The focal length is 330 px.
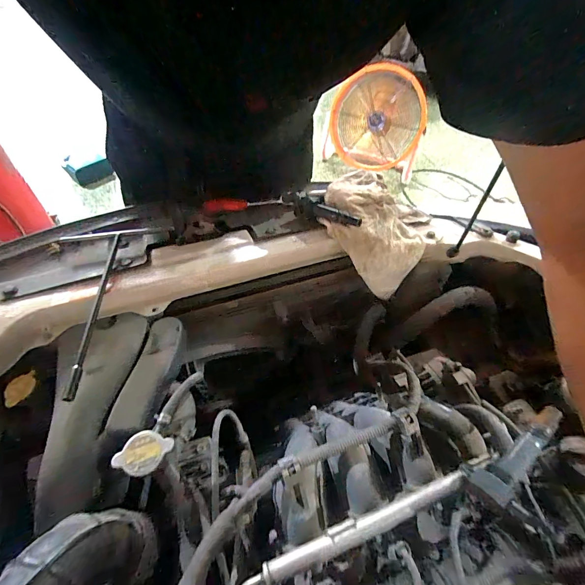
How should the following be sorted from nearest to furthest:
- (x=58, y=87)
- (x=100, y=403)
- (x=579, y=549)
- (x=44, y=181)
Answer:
1. (x=579, y=549)
2. (x=100, y=403)
3. (x=44, y=181)
4. (x=58, y=87)

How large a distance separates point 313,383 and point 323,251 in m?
0.25

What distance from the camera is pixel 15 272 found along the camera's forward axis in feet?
1.74

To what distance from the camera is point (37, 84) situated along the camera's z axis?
5.789 ft

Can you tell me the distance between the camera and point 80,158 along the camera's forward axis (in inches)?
71.38

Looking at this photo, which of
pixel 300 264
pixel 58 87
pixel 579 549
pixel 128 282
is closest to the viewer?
pixel 579 549

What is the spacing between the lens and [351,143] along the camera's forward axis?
190.0cm

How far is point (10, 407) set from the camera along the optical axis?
43.5 cm

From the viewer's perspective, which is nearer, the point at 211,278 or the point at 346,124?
the point at 211,278

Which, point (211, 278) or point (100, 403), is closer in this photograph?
point (100, 403)

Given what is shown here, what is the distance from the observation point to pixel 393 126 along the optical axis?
5.816 ft

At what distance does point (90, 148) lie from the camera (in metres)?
1.87

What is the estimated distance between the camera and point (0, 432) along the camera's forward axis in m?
0.41

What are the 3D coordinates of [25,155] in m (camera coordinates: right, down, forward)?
(-1.333, -0.684, 1.631)

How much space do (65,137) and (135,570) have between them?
214.5 cm

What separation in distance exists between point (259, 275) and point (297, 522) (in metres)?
0.38

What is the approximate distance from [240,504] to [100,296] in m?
0.35

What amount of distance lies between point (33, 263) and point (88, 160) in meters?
1.63

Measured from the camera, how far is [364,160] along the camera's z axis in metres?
1.91

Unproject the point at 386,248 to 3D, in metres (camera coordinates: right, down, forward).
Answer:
(0.168, -0.078, 0.585)

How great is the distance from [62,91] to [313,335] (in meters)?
2.17

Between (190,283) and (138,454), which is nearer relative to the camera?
(138,454)

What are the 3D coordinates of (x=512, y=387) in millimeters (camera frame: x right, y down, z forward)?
(411, 178, 609)
